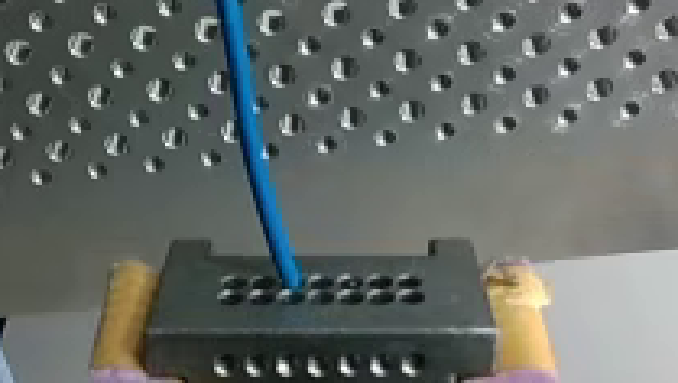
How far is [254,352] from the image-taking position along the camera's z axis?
0.351 feet

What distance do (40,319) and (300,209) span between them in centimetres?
13.6

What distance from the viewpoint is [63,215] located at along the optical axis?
1.137ft

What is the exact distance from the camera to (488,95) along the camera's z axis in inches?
12.40

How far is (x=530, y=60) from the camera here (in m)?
0.307

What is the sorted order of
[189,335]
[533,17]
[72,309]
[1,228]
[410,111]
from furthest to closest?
[72,309] > [1,228] > [410,111] > [533,17] > [189,335]

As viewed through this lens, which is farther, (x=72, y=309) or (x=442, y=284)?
(x=72, y=309)

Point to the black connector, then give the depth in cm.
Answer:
(319, 342), 10.7 cm

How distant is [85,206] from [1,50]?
68mm

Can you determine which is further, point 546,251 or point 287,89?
point 546,251

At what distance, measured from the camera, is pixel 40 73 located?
0.305m

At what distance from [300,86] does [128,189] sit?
0.076 m

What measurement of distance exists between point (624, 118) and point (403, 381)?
0.771 ft

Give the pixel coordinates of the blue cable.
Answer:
(231, 17)

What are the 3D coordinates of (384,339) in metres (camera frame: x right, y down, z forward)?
(0.005, 0.016, 0.107)

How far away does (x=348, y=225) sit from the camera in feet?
1.160

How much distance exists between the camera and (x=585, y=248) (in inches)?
14.29

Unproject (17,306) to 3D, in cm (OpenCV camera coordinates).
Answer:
(-12.4, 4.5, 37.7)

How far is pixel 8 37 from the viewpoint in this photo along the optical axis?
0.296m
